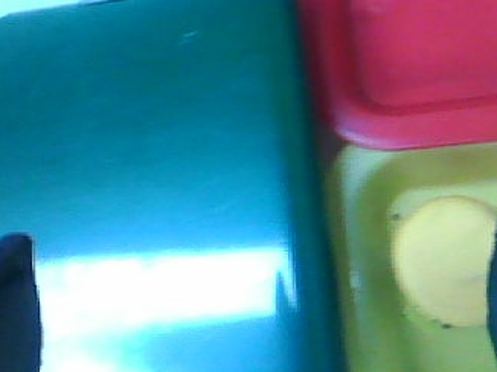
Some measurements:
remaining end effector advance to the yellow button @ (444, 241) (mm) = 98
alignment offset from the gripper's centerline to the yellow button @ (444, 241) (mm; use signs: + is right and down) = [52, 54]
